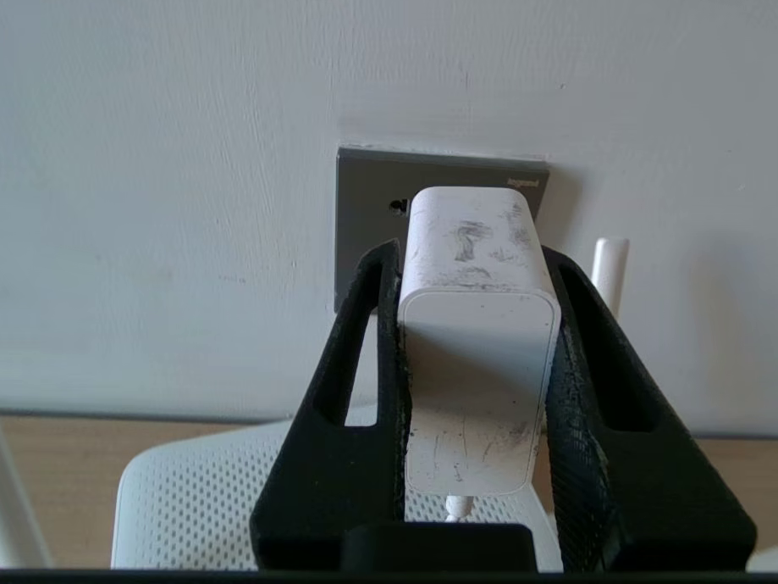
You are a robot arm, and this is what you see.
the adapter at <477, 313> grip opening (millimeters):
27
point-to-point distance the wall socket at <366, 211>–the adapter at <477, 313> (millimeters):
153
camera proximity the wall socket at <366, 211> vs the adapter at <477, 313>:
adapter
